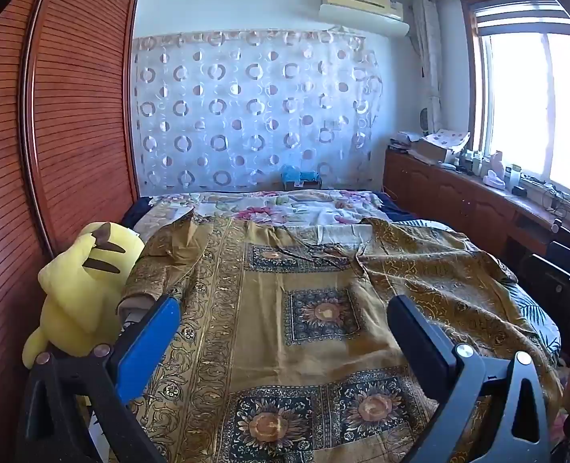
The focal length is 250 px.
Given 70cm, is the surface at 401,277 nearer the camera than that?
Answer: yes
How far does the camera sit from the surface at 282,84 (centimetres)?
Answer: Its depth is about 179.2cm.
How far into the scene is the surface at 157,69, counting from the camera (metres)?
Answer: The depth is 1.551m.
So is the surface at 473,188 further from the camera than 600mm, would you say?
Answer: yes
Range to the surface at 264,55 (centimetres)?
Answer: It's roughly 165.9cm from the lens.
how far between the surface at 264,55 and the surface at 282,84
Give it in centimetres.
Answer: That's roughly 30.6cm.
